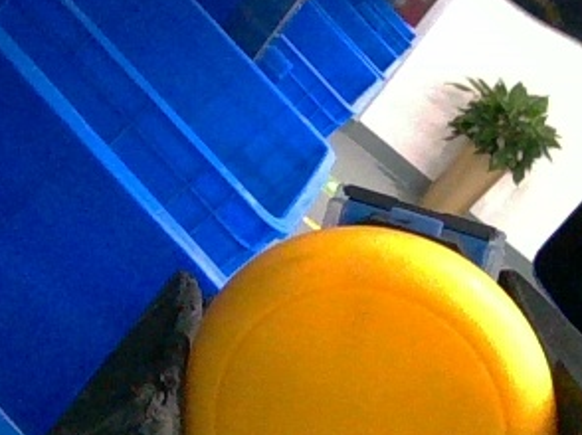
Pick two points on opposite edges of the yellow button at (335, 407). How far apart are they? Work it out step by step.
Actual size ≈ 3.8 cm
Edge pixels: (187, 407), (555, 407)
Size in the image = 555 - 187 = 368 px
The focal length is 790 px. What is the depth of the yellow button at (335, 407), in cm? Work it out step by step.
Distance from the camera = focal length · actual size / size in the image = 790 · 3.8 / 368 = 8.2 cm
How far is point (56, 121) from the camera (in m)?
0.461
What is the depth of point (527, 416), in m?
0.078
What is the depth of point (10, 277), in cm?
48.1
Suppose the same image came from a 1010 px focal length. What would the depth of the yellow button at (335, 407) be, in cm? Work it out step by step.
Distance from the camera = focal length · actual size / size in the image = 1010 · 3.8 / 368 = 10.4 cm
